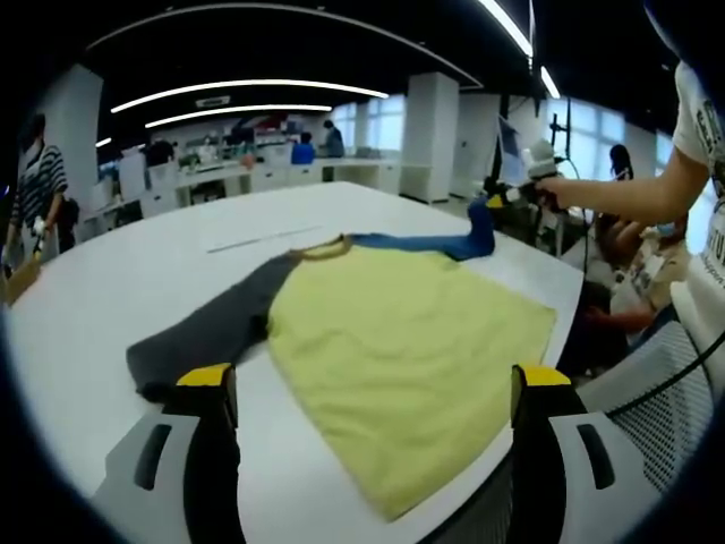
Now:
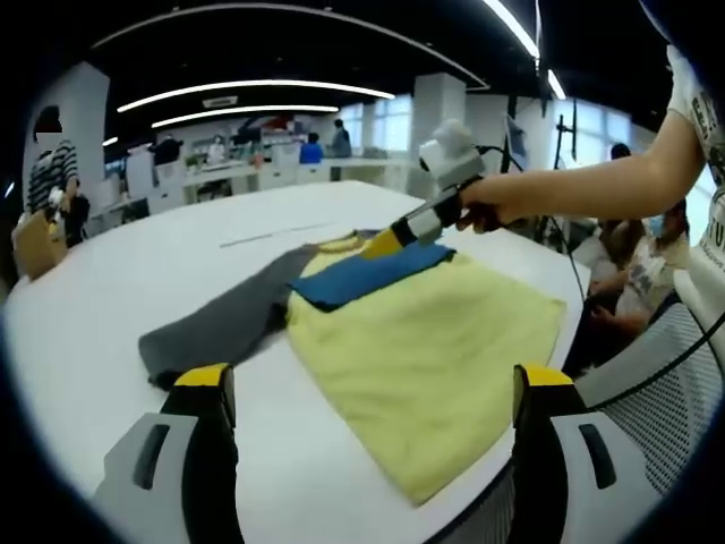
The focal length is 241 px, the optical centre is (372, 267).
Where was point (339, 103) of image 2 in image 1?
[332, 103]
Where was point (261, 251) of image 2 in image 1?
[246, 257]
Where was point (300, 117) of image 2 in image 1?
[293, 116]
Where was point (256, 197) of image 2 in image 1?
[245, 201]
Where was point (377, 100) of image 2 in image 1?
[371, 99]
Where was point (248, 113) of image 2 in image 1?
[241, 113]
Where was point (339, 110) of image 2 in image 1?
[332, 109]
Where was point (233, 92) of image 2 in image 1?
[226, 92]
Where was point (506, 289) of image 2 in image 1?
[495, 296]
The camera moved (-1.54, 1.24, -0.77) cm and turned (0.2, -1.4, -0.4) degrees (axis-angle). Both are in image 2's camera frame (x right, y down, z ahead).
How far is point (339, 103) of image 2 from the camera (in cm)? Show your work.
In image 1: (332, 103)
Lens distortion: too large to triangulate
Estimated depth ≈ 509.0 cm
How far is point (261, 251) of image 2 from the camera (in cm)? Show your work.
In image 1: (246, 257)
Lens distortion: too large to triangulate
Estimated depth ≈ 44.1 cm
